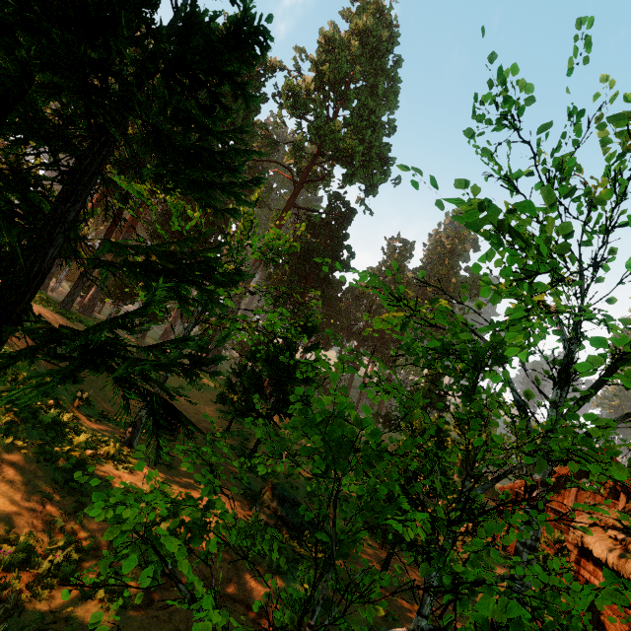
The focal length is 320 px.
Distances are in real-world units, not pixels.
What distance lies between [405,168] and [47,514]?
10865mm

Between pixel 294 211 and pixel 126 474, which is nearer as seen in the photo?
pixel 126 474

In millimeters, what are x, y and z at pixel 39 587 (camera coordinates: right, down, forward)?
(-5135, 5061, 5879)

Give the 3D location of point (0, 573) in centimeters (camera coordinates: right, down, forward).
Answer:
(-588, 481, 589)

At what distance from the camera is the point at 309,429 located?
3.06 meters

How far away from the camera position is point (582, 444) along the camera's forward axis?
10.6 feet

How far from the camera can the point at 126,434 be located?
43.3ft

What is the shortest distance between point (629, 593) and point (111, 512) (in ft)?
17.2

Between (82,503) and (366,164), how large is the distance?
119 ft

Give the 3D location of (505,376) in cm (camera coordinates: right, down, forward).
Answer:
(408, 130, 679)

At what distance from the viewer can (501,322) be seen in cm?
339

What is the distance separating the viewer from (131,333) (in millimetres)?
4281

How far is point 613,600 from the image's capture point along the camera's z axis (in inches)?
126

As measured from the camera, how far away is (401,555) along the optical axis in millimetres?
14172

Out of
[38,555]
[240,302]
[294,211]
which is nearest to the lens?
[38,555]

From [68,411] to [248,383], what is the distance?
24.9 ft

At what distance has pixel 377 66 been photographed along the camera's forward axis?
1548 inches

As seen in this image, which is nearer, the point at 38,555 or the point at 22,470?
the point at 38,555

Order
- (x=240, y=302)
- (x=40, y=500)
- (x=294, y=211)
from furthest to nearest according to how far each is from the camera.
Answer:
(x=294, y=211) > (x=240, y=302) > (x=40, y=500)

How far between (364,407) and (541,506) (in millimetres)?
2964

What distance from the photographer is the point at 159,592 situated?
683 cm

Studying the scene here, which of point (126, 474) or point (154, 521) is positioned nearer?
point (154, 521)

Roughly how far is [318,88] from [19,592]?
47.5 meters
